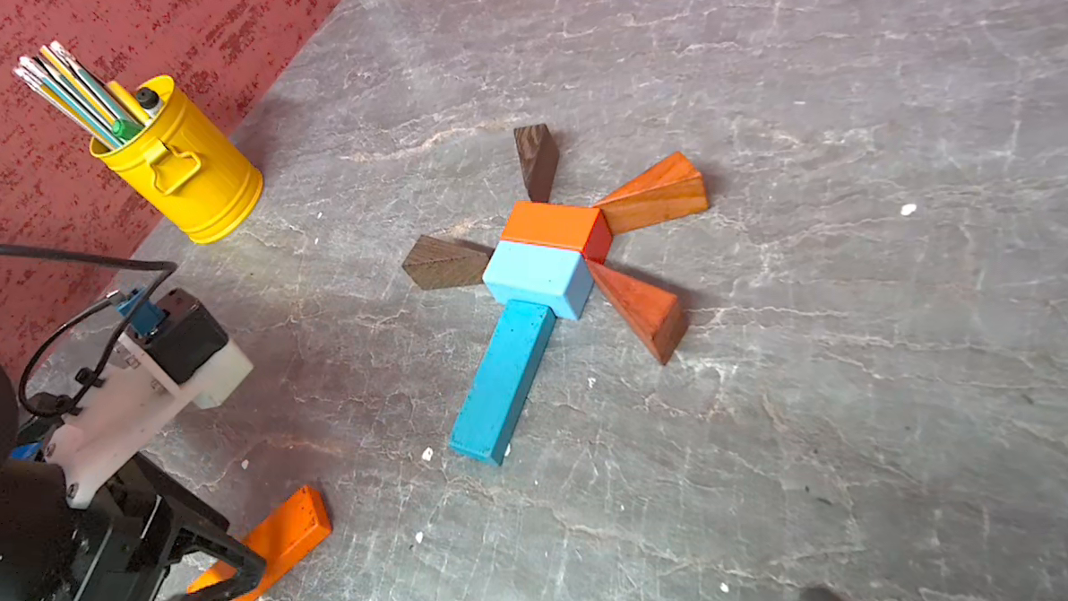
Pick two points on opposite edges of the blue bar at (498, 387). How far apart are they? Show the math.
Physical size ≈ 9.1 cm
Endpoints: (472, 458), (531, 303)
Size in the image = sqrt((531 - 472)^2 + (458 - 303)^2) = 166 px
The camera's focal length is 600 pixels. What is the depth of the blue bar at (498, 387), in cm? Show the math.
Distance from the camera = focal length * physical size / size in the image = 600 * 9.1 / 166 = 32.9 cm
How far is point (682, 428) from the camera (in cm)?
30.0
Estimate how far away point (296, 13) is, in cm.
81.7
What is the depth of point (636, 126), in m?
0.425
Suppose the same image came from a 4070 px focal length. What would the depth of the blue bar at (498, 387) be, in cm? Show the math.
Distance from the camera = focal length * physical size / size in the image = 4070 * 9.1 / 166 = 223.1 cm
